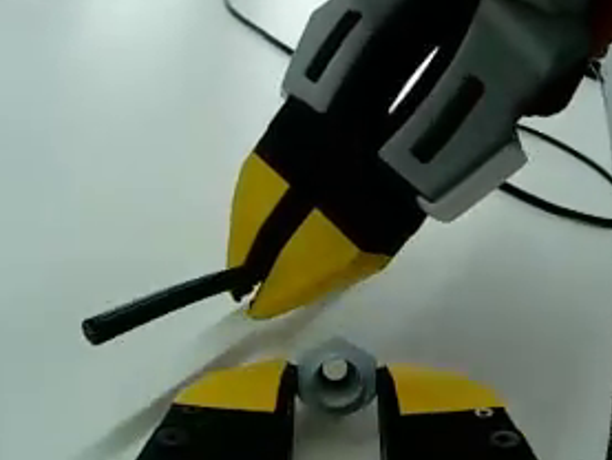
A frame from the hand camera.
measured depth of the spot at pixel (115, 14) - 15.8 inches
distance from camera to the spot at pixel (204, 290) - 5.3 inches
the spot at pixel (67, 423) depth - 4.5 inches
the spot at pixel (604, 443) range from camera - 6.1 inches
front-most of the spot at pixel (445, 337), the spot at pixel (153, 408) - the spot at pixel (153, 408)
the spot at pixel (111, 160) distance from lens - 8.6 inches
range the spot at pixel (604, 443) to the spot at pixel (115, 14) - 19.8 inches
